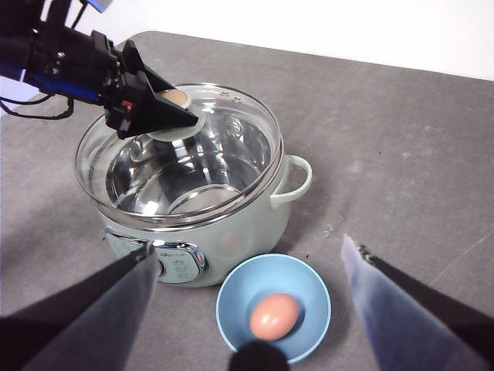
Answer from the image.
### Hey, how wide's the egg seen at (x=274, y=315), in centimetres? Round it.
6 cm

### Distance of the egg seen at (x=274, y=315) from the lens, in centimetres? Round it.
38 cm

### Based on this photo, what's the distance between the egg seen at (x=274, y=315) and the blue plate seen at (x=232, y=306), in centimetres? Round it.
5 cm

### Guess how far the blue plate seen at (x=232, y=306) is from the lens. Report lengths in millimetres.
396 mm

